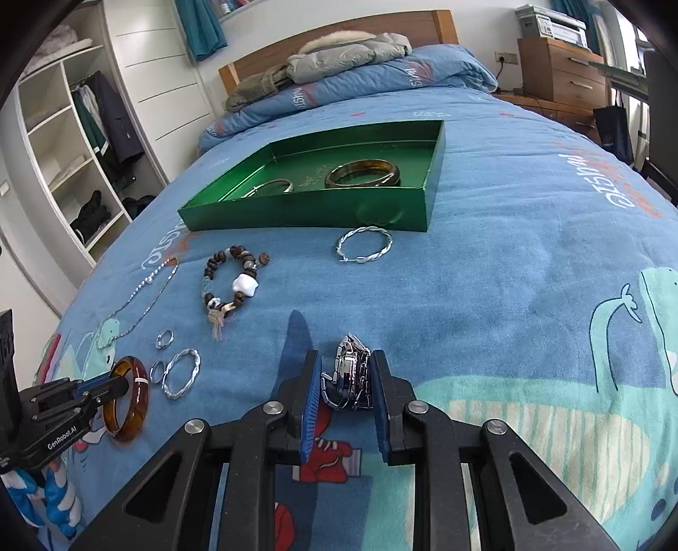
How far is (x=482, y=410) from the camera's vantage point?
9.2 centimetres

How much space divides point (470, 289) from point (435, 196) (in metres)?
0.10

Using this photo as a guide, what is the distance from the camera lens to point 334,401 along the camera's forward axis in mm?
108

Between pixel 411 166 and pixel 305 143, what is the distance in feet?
0.69

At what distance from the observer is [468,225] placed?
0.555ft

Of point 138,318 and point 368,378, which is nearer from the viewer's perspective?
point 368,378

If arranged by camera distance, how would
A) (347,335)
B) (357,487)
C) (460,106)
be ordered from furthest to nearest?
(460,106) → (347,335) → (357,487)

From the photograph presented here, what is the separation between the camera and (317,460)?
0.319ft

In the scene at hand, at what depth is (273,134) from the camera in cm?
69.9

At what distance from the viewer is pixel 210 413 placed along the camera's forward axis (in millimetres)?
122

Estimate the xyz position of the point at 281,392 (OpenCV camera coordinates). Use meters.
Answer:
(-0.022, 0.036, 0.085)

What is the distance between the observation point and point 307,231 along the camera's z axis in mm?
211

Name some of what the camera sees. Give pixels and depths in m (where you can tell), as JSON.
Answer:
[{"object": "thin silver bangle", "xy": [271, 186]}, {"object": "open wardrobe", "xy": [80, 140]}, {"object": "green tray", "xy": [428, 198]}, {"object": "silver metal watch", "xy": [349, 377], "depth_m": 0.101}]

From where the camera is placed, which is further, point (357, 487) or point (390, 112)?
point (390, 112)

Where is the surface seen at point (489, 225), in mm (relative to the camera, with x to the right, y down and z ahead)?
(104, -46, 164)

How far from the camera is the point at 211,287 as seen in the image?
19.6cm

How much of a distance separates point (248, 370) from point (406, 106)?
754 mm

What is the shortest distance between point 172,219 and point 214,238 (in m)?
0.22
